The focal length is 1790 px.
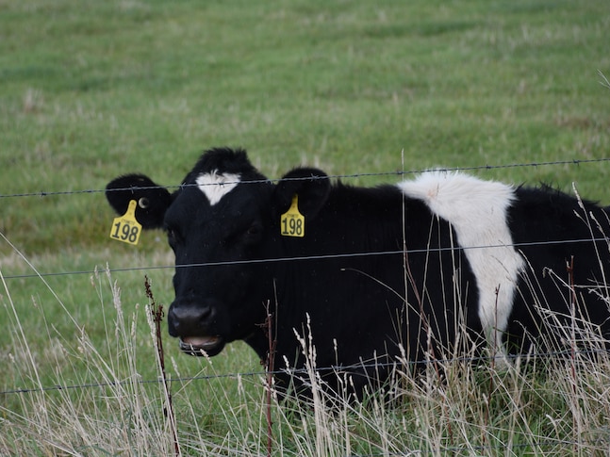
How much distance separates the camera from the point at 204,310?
10233mm

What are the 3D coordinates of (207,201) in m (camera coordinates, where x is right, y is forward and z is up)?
(-0.61, 11.15, 0.17)

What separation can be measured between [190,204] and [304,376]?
4.21 ft

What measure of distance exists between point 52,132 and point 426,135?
6926 millimetres

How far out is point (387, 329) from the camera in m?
11.2

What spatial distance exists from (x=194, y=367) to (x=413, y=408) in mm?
4418

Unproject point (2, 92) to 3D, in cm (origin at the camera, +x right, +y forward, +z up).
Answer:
(-614, 3613, 276)

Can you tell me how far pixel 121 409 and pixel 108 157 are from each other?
62.8 ft

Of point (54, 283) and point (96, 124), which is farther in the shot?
point (96, 124)

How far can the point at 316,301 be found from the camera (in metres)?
11.4

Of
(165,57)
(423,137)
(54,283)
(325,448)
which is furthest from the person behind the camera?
(165,57)

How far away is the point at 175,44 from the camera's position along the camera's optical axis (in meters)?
43.1

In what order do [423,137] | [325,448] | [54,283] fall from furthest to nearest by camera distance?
[423,137] → [54,283] → [325,448]

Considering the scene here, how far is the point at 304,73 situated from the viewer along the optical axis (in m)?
35.1

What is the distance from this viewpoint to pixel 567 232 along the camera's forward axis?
11725 mm

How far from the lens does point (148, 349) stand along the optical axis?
14.8 metres

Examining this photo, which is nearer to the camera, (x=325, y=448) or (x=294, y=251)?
(x=325, y=448)

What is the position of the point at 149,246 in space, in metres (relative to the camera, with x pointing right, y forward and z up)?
(-1.86, 21.26, -0.21)

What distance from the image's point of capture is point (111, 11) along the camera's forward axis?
49869mm

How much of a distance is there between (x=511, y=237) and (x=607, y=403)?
10.3 feet

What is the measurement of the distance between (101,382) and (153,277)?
18.0 ft

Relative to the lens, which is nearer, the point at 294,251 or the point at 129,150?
the point at 294,251

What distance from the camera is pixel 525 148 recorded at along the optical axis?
25.0m
